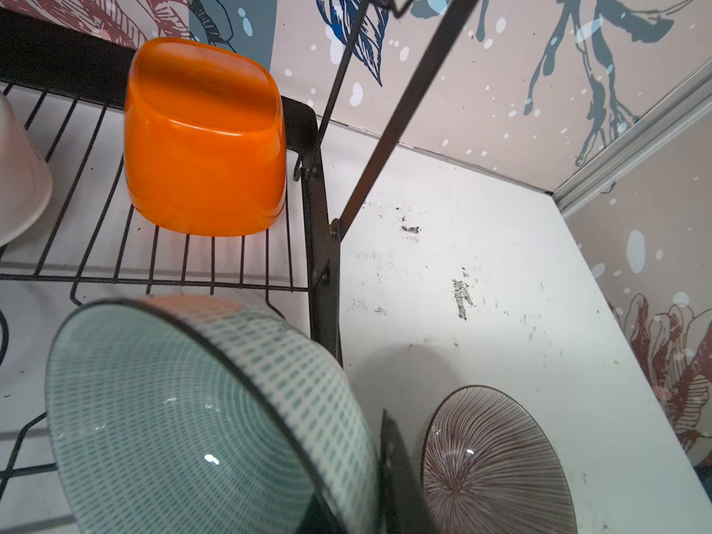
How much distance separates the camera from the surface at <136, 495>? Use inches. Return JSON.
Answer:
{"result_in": 4.3}
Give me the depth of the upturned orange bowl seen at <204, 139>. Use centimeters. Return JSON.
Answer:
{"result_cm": 17.0}
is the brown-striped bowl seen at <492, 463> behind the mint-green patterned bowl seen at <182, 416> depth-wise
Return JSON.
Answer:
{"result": true}
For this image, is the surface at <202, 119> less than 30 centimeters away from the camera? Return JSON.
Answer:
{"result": true}
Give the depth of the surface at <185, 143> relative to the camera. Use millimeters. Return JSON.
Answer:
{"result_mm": 168}
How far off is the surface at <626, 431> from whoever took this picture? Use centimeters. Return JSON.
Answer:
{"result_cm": 32.4}
